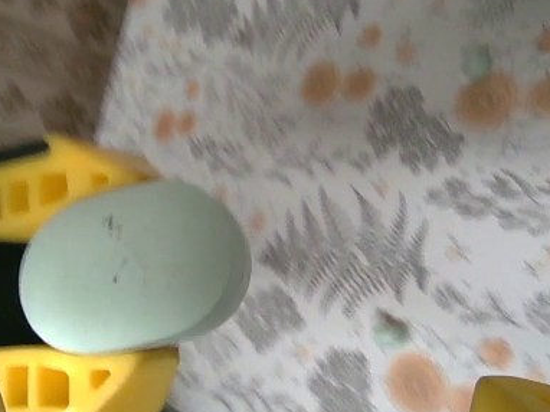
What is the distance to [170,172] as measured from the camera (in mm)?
606

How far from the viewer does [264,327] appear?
1.572 feet

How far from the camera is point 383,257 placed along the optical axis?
1.366 ft

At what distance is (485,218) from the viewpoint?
1.220 ft

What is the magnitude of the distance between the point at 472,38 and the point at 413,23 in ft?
0.17

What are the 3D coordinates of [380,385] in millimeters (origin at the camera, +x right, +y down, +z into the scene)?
(73, 124, 400)

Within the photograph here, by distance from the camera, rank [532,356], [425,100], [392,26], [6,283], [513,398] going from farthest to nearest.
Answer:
[392,26] > [425,100] > [532,356] > [6,283] > [513,398]

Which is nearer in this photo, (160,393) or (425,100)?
(160,393)

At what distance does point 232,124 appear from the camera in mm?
552

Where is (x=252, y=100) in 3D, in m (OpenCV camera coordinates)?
(-0.022, -0.102, 0.539)

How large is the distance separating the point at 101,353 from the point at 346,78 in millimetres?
376

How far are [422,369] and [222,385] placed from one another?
0.19 metres

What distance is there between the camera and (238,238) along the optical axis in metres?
0.14

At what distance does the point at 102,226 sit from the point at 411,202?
0.31m

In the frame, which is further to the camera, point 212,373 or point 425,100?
point 212,373

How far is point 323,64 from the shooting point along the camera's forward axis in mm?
487

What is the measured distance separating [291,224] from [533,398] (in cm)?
39.7

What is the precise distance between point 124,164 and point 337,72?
34.9 centimetres

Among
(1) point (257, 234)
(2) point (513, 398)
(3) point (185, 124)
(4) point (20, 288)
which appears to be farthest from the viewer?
(3) point (185, 124)

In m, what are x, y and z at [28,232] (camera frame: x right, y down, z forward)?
(-0.072, 0.008, 0.159)

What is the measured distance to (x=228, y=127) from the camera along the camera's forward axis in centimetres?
55.6

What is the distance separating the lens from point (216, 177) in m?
0.55

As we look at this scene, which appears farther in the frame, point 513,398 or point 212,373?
point 212,373
